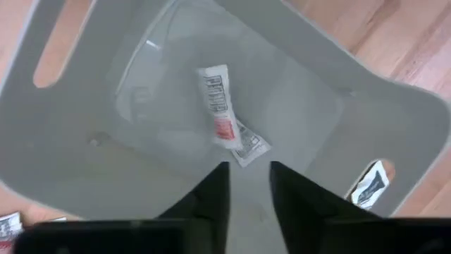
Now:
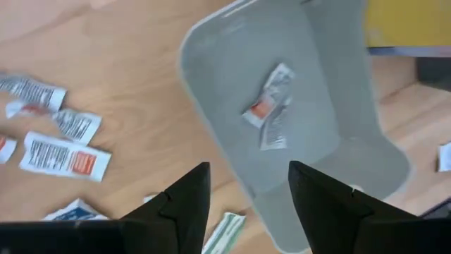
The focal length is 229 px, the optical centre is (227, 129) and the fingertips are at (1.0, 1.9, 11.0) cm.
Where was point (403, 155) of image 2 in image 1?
[435, 96]
